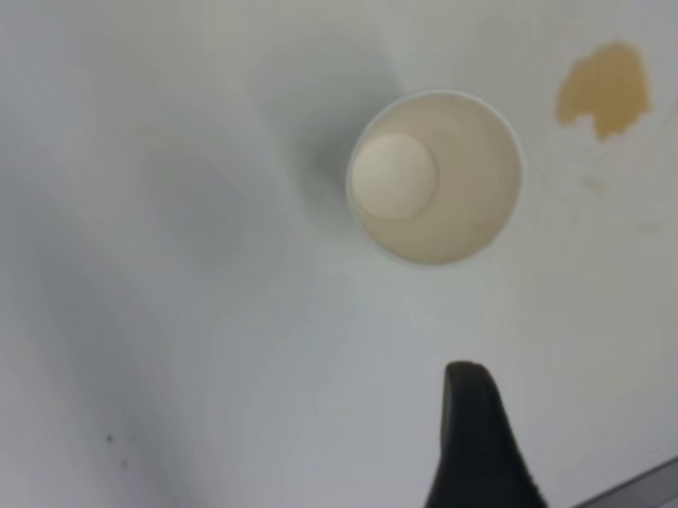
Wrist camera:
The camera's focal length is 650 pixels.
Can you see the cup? Yep
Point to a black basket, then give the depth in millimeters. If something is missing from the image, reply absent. absent
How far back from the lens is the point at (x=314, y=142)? Approximately 430 mm
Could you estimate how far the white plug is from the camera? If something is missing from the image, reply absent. absent
